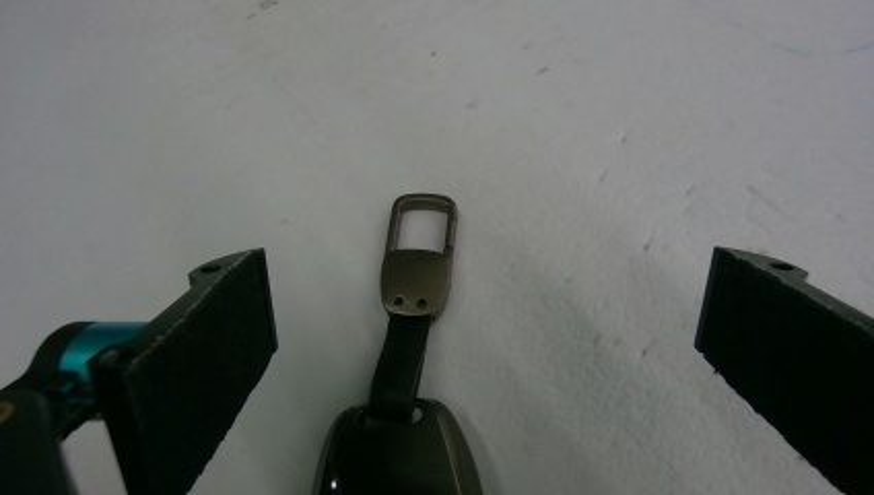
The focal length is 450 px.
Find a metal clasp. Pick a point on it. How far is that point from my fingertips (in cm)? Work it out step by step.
Where the fingertips would meet: pixel (471, 273), depth ~ 11.2 cm
Metal clasp: pixel (417, 269), depth ~ 13.2 cm
Ahead = object depth - fingertip depth = 13.2 - 11.2 = 2.0 cm
Right of the fingertips ~ -1.4 cm
Down from the fingertips ~ 0.0 cm
Total distance = sqrt(ahead**2 + right**2 + down**2) = sqrt(2.0**2 + (-1.4)**2 + 0.0**2) = 2.4 cm
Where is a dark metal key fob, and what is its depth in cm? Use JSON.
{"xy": [396, 452], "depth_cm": 9.9}
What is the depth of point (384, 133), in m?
0.16
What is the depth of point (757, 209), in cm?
14.4
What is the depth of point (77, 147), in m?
0.17
